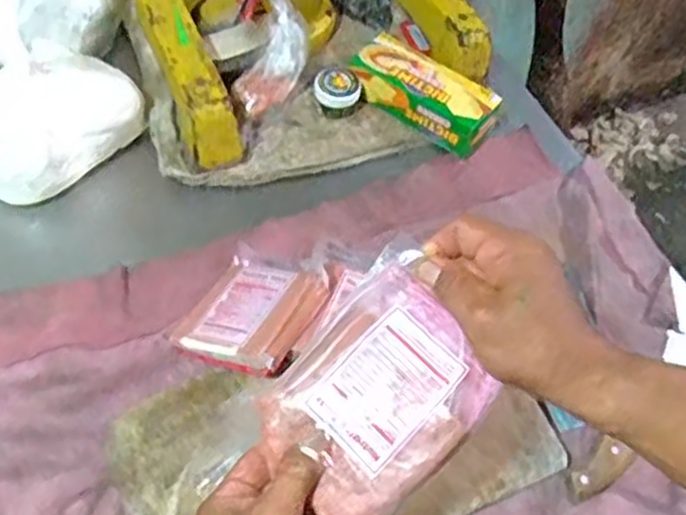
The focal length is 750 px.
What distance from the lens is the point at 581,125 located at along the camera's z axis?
193.0 centimetres

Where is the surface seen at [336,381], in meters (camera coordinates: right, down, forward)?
(-0.004, 0.076, 0.461)

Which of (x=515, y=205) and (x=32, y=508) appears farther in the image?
(x=515, y=205)

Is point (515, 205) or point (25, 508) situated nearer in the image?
point (25, 508)

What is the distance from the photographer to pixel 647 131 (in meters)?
1.985

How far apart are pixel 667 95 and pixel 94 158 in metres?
1.684

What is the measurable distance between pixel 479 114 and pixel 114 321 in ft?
1.399

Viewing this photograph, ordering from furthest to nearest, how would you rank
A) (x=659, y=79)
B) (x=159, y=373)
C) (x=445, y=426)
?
(x=659, y=79) → (x=159, y=373) → (x=445, y=426)

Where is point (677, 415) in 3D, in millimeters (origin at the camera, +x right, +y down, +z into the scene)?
(171, 81, 383)

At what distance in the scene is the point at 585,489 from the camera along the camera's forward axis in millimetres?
610

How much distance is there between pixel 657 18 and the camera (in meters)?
1.747

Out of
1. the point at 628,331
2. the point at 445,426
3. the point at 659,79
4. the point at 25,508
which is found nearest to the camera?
the point at 445,426

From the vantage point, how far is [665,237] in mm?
1867

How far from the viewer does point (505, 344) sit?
410 mm

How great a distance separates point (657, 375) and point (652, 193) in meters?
1.573

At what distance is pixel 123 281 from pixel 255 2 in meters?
0.361

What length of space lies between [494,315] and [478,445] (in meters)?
0.230

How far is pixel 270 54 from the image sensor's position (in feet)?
2.687

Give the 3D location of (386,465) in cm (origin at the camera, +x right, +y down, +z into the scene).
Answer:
(2.5, 12.1, 43.8)

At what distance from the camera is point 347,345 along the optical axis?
0.475 meters

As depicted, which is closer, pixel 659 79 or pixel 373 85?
pixel 373 85

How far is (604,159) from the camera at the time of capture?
1.977 metres

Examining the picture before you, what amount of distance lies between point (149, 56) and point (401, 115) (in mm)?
280
